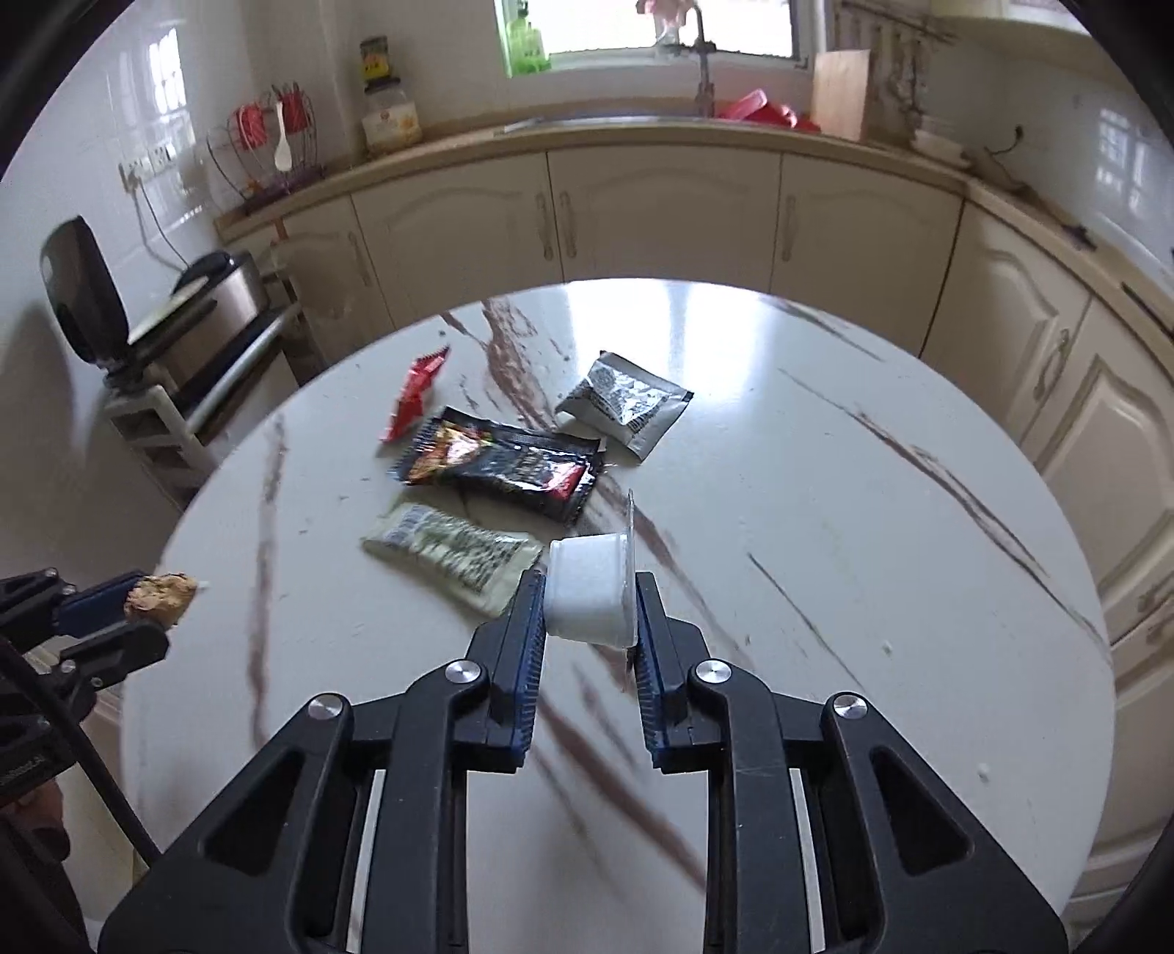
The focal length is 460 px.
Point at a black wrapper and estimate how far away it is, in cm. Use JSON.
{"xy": [506, 463], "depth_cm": 20.4}
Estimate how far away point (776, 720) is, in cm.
6.4
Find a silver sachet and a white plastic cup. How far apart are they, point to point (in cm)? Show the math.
Silver sachet: at (624, 401), depth ≈ 21.9 cm
White plastic cup: at (587, 599), depth ≈ 10.0 cm
Offset across the image ≈ 6.7 cm
Depth offset = 21.9 − 10.0 = 11.9 cm
Total distance = √(offset across the image² + depth offset²) = √(6.7² + 11.9²) = 13.7 cm
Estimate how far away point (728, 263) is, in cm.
74.7
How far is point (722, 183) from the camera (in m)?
0.634
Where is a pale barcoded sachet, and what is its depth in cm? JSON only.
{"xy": [455, 547], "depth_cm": 17.7}
